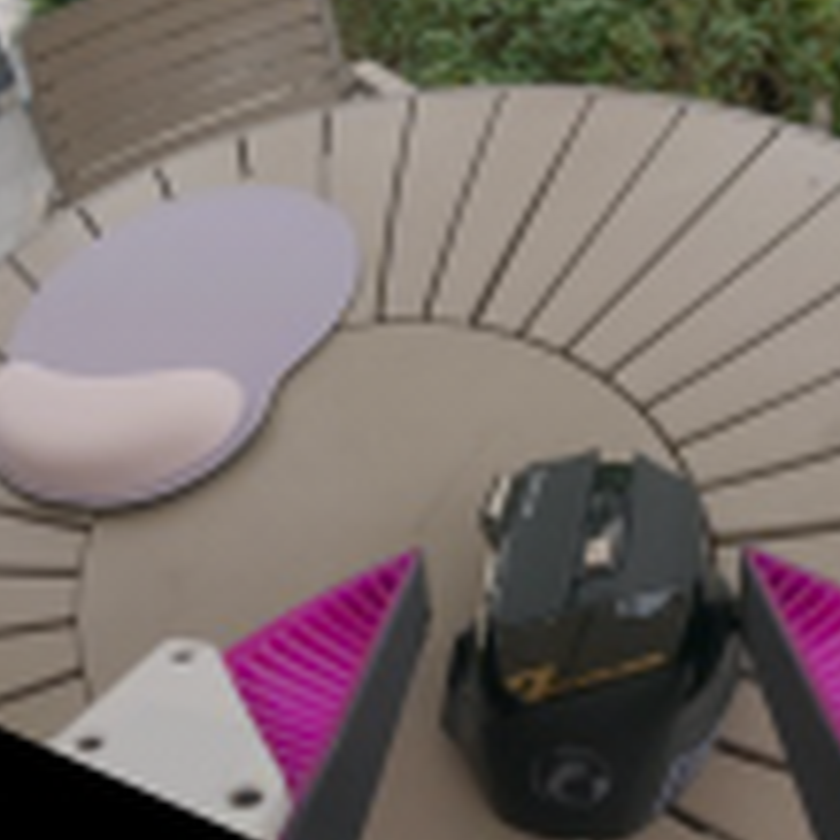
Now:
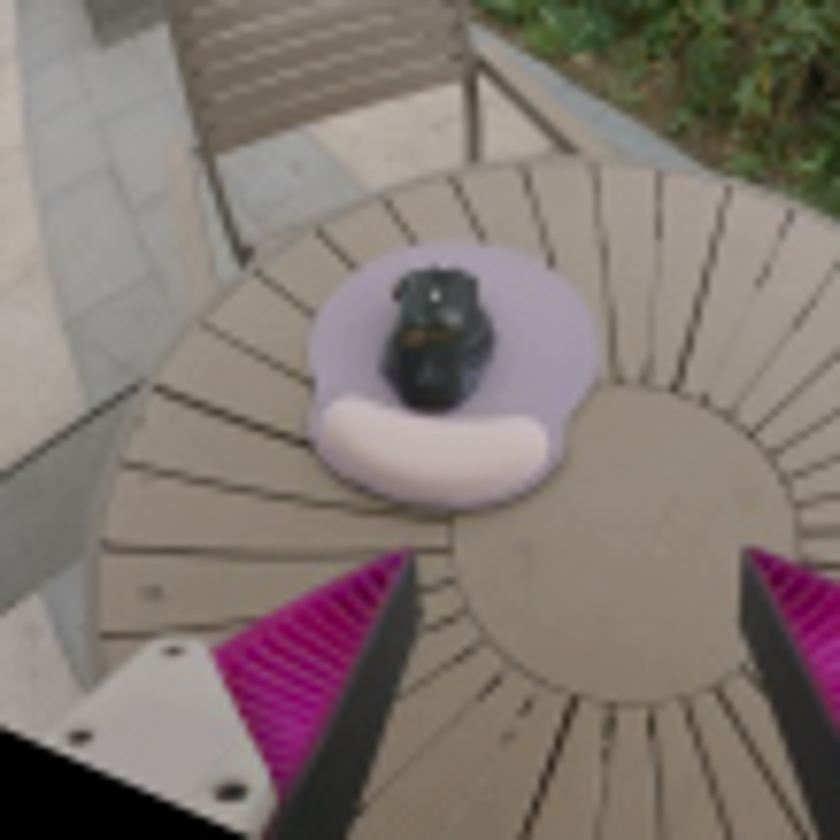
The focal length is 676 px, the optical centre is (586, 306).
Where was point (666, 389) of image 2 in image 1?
[460, 321]
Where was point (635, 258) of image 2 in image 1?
[443, 175]
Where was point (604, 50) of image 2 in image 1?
hidden
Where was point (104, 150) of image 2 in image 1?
hidden
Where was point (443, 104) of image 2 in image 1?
hidden
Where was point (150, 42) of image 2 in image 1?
hidden
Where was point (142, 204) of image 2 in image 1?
hidden
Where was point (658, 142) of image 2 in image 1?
hidden
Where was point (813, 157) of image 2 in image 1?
hidden
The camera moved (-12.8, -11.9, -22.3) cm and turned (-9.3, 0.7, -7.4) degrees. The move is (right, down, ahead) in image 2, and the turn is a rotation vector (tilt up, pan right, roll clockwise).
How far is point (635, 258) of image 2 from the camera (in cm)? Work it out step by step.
Match in image 1: (443, 175)
Lens distortion: small
Corrected for the turn = (443, 175) rotated by (9.3, -0.7, 7.4) degrees = (453, 37)
Parallax in y = 37 - 258 = -221 px
Pixels from centre = 37 - 306 = -269 px
Depth = (focal length * move down - pixels from centre * move ahead) / parallax = (676 * (-11.9) - (-269) * (-22.3)) / (-221) = (-8044.4 - 5998.7) / (-221) = -14043.1 / (-221) = 63.5 cm
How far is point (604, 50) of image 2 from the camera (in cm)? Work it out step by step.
Match in image 1: hidden, so can't triangulate
Estimated depth: about 225.2 cm
